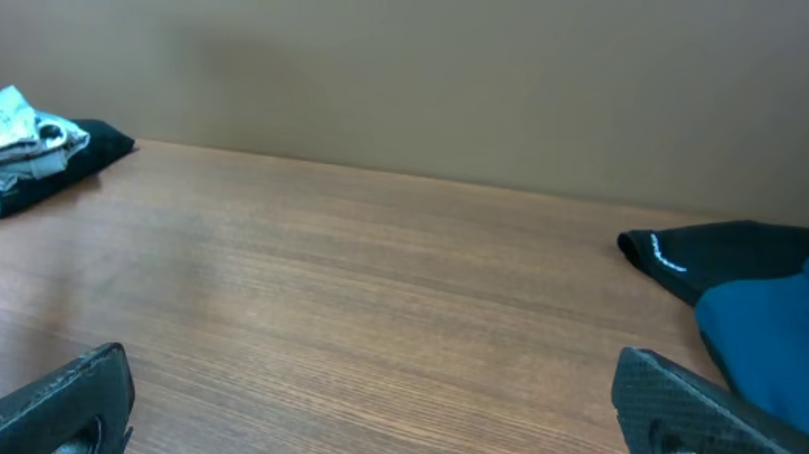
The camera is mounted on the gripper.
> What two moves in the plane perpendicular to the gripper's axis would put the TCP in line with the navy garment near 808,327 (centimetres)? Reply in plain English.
The sideways and vertical offset from the gripper's axis to the navy garment near 808,327 is 30.5 cm to the right and 17.1 cm down.
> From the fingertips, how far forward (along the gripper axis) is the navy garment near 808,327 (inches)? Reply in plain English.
Only counting the approach direction, the navy garment near 808,327 is forward of the fingertip plane by 8.5 in.
